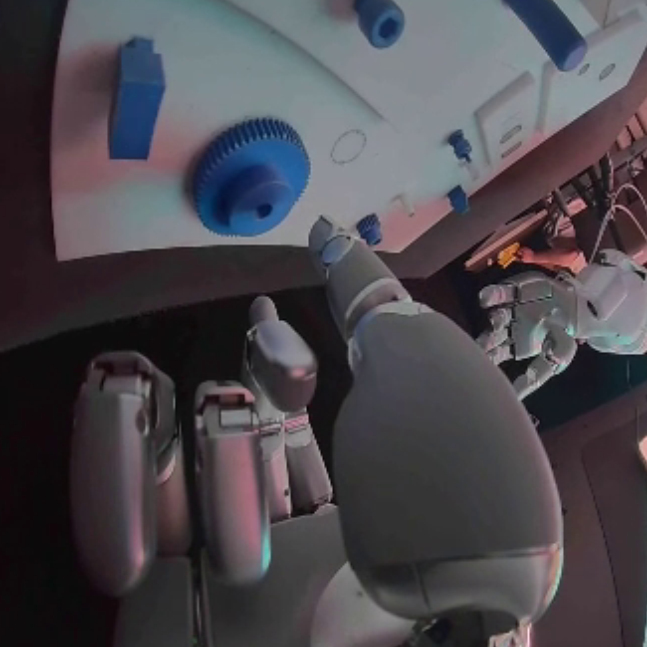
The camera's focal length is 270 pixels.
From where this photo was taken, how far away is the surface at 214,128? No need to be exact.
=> about 99 millimeters
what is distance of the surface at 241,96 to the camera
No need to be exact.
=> about 93 millimeters
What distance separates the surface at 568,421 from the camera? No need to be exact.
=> about 1928 millimeters
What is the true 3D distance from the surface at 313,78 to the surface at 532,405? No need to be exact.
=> about 3071 millimeters
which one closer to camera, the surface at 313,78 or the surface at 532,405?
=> the surface at 313,78
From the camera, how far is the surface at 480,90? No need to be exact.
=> about 139 millimeters
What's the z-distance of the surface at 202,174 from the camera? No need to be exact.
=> about 106 millimeters
